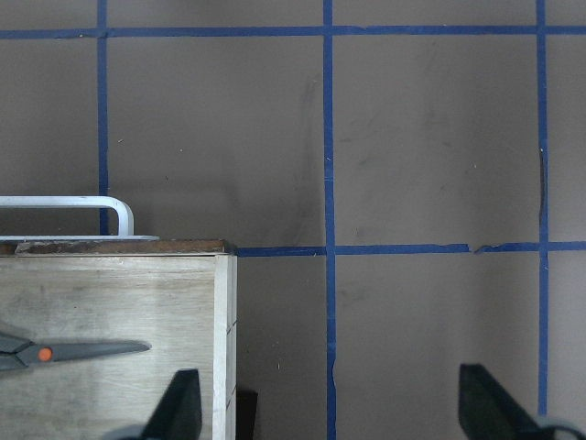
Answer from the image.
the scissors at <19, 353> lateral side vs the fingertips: left
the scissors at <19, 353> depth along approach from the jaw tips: 16.8 cm
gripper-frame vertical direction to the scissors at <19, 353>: down
